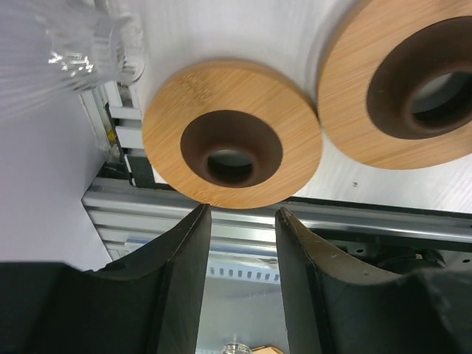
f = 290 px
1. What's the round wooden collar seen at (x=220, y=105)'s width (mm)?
113 millimetres
